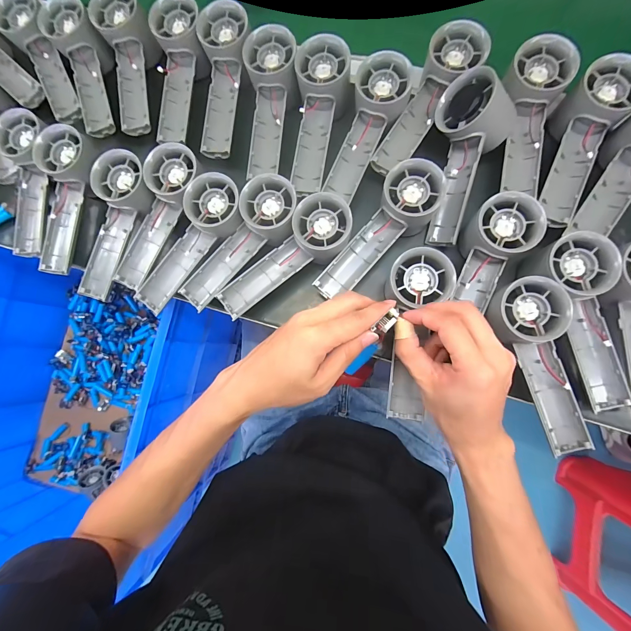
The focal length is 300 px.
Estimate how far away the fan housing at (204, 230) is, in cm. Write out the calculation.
Endpoints: (233, 182), (136, 299)
Real size ≈ 16.2 cm
Size in pixels = √((233 - 136)² + (299 - 182)²) = 152 px
Distance = focal length · real size / size in pixels = 300 · 16.2 / 152 = 32.0 cm
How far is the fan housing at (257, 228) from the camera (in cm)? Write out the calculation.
Endpoints: (282, 176), (198, 311)
Real size ≈ 16.6 cm
Size in pixels = √((282 - 198)² + (311 - 176)²) = 159 px
Distance = focal length · real size / size in pixels = 300 · 16.6 / 159 = 31.3 cm
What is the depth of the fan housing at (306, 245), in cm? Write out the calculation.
Endpoints: (343, 198), (237, 318)
Real size ≈ 16.5 cm
Size in pixels = √((343 - 237)² + (318 - 198)²) = 160 px
Distance = focal length · real size / size in pixels = 300 · 16.5 / 160 = 30.9 cm
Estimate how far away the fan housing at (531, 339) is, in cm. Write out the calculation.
Endpoints: (513, 280), (594, 447)
Real size ≈ 16.3 cm
Size in pixels = √((594 - 513)² + (447 - 280)²) = 186 px
Distance = focal length · real size / size in pixels = 300 · 16.3 / 186 = 26.3 cm
